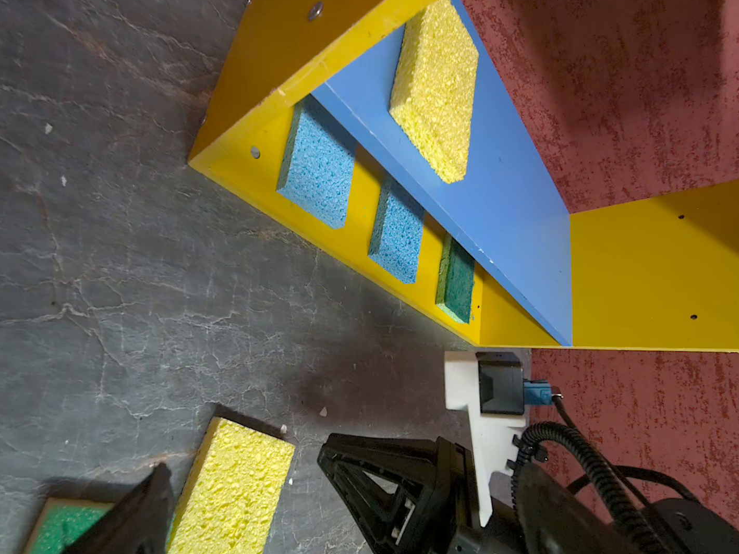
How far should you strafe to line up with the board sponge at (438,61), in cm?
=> right: 6.6cm
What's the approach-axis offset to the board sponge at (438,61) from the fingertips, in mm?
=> 213mm
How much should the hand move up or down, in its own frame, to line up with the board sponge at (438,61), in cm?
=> up: 10.8cm
